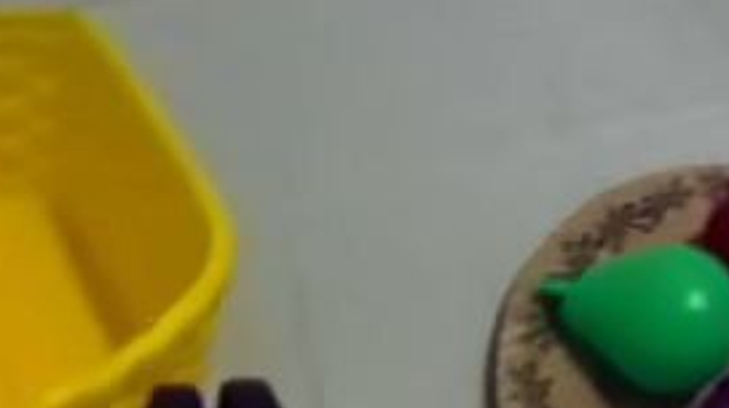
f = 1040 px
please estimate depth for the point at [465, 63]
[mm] Close to 659 mm.
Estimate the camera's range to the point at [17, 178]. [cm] I'd estimate 51.6 cm.
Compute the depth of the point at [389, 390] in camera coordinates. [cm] I'd say 47.7 cm.
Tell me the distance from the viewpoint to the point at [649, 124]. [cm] I'd estimate 63.1 cm.
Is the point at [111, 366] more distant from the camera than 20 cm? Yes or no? Yes
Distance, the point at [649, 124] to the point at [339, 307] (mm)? 247 mm or so.
